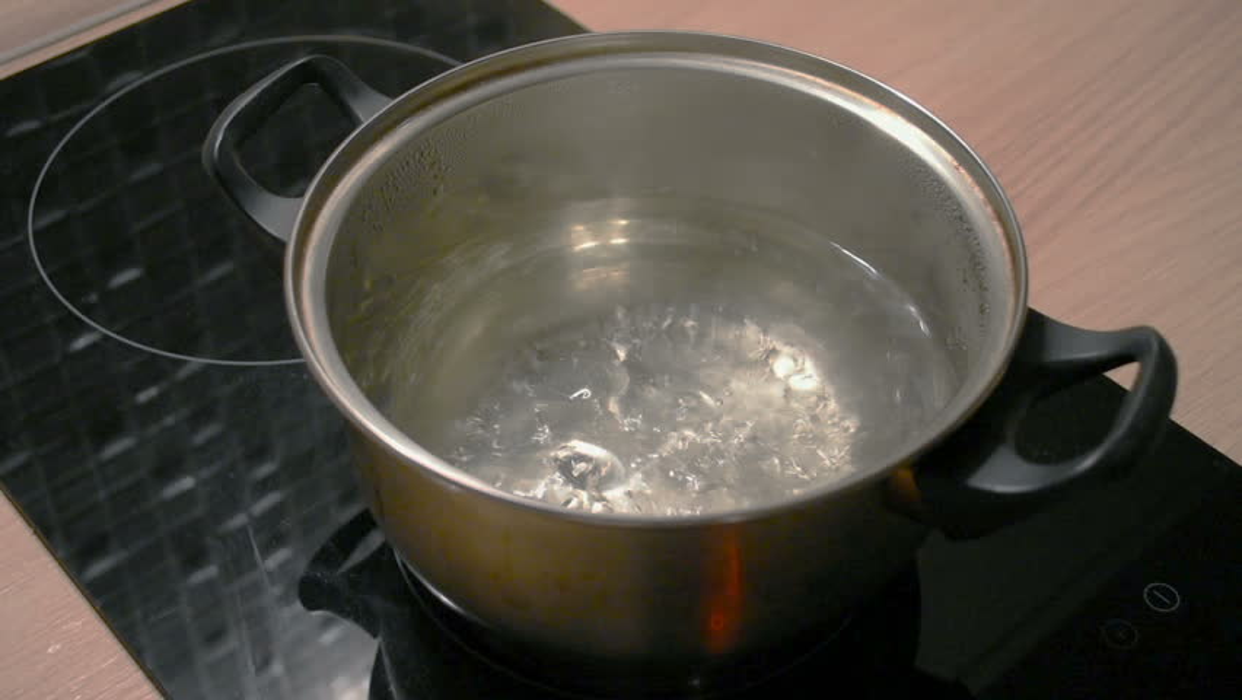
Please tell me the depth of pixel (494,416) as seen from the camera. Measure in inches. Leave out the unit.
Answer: 24.0
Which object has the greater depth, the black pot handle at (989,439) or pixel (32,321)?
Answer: pixel (32,321)
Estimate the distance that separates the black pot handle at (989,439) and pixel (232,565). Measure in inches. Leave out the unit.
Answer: 9.1
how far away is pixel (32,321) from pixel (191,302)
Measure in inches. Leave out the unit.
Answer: 2.0
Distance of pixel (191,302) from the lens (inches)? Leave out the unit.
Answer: 26.0
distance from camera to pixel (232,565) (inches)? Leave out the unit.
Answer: 22.9
